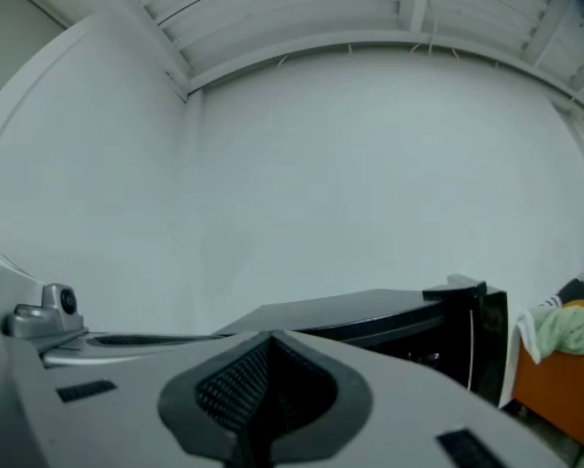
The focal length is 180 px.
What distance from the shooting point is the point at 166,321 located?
73.0 cm

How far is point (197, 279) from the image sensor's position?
859 mm

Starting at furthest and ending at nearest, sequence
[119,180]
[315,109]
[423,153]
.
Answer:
[315,109] > [423,153] > [119,180]

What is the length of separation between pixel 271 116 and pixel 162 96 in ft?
2.663

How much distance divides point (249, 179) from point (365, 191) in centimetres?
59.8

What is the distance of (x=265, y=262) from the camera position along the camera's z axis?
82.2 cm

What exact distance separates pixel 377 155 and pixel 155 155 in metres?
1.239

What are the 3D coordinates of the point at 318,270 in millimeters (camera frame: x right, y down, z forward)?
(118, 163, 770)

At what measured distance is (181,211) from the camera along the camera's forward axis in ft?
3.104

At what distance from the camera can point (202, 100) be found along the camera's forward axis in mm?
1140

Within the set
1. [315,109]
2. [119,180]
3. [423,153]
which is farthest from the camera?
[315,109]

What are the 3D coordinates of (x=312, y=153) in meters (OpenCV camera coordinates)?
(0.112, -0.421, 0.887)

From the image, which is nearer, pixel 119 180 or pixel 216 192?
pixel 119 180

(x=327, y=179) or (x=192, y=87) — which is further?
(x=192, y=87)

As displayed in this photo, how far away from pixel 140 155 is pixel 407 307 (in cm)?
122.9

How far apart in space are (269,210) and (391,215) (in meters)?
0.579

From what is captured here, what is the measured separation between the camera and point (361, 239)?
75.9cm

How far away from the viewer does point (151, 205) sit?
0.774 metres

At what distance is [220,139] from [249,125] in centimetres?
21.5

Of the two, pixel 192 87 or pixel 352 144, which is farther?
pixel 192 87

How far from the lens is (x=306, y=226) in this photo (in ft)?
2.683

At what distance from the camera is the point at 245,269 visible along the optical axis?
83.2cm

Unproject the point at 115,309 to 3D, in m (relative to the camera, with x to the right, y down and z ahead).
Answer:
(-0.733, 0.314, 0.487)
